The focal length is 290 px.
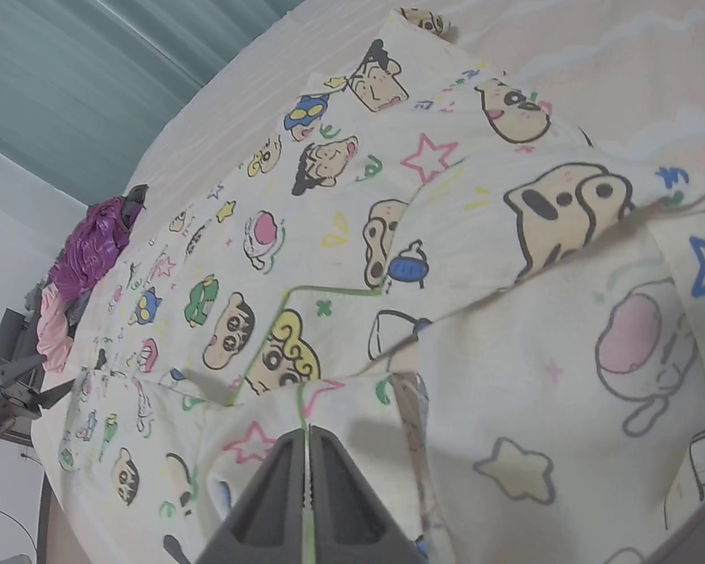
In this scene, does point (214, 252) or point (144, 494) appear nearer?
point (144, 494)

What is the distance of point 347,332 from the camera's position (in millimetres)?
129

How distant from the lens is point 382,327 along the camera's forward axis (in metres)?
0.117

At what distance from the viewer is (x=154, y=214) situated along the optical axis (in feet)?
1.487

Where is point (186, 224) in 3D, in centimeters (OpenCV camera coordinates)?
(-19.0, -6.7, 30.3)

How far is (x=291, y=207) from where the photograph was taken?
0.195 metres

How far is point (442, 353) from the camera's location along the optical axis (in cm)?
10.1

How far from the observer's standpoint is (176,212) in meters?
0.367

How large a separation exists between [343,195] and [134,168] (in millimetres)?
2197

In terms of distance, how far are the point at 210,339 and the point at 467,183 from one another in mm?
183

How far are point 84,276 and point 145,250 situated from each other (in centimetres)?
42.3

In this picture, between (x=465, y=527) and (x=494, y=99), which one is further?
(x=494, y=99)

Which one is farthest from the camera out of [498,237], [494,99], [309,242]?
[309,242]

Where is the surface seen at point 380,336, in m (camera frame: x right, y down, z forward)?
(0.011, 0.021, 0.117)

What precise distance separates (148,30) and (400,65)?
1628 mm

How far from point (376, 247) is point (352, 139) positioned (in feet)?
0.281

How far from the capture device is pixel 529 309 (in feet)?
0.309

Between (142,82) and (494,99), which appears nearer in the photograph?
(494,99)

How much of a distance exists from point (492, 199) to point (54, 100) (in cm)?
230.9

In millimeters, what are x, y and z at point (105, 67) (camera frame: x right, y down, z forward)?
(-1253, -1163, 981)

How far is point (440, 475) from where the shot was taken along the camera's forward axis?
0.264 ft

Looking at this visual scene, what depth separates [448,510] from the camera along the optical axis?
0.073 metres

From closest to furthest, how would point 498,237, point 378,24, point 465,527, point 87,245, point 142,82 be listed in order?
1. point 465,527
2. point 498,237
3. point 378,24
4. point 87,245
5. point 142,82
